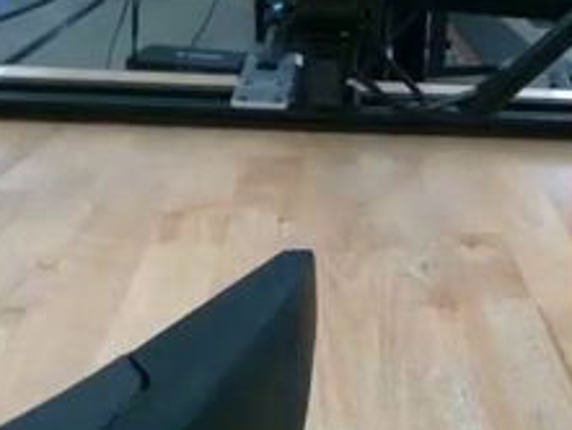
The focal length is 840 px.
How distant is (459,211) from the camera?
1.983ft

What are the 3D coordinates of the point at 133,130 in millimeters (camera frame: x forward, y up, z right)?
(748, 74, -130)

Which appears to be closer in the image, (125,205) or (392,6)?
(125,205)

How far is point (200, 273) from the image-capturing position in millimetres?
519

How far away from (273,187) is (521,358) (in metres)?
0.26

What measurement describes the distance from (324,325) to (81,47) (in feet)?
11.56

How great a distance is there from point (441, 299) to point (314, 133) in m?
0.29

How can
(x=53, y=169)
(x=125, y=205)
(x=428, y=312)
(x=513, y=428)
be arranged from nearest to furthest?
(x=513, y=428) → (x=428, y=312) → (x=125, y=205) → (x=53, y=169)

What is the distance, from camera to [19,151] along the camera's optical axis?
69.7 centimetres

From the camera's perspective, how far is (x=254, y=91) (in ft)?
2.57

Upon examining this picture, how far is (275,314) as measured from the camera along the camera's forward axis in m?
0.09

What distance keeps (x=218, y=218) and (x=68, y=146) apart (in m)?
0.19

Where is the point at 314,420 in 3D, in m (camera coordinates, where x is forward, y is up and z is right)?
(0.392, -0.093, 0.014)

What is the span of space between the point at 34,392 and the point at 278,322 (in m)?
0.35

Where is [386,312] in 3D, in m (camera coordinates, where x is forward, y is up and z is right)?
(0.477, -0.054, 0.058)

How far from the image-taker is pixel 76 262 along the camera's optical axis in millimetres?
529

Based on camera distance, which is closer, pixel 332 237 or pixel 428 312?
pixel 428 312

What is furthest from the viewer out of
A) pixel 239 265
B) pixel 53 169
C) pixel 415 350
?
pixel 53 169

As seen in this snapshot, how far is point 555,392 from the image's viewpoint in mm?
406

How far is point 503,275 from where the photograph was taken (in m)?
0.51

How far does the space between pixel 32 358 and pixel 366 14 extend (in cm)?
43.6

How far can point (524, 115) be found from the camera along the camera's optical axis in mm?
753

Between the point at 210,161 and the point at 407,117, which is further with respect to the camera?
the point at 407,117
